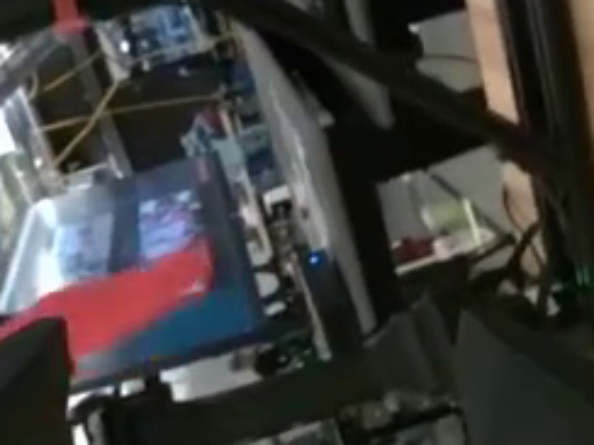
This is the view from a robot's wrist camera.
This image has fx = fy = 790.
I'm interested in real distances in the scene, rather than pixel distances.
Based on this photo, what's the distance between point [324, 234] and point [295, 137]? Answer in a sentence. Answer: They're about 148 millimeters apart.
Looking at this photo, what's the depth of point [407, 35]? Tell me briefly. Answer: 924 millimeters.
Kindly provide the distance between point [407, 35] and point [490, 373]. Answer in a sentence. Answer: It comes to 863 millimeters.
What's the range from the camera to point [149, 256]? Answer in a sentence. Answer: The camera is 1258 millimeters from point [149, 256].
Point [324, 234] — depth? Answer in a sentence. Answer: It's 1152 millimeters away.
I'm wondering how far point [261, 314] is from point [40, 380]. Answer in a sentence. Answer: I get 960 millimeters.
